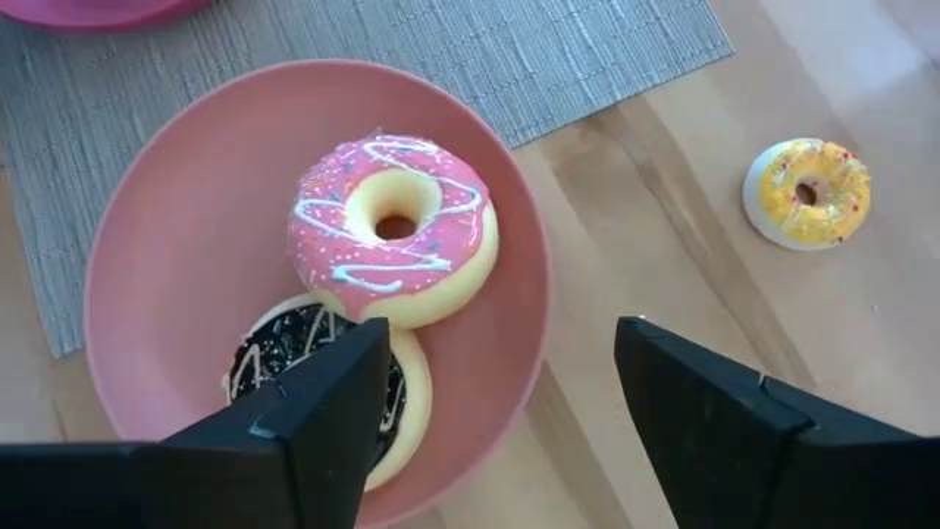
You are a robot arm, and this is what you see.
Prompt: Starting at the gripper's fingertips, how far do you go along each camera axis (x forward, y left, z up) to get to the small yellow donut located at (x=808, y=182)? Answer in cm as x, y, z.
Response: (9.9, -13.9, 5.5)

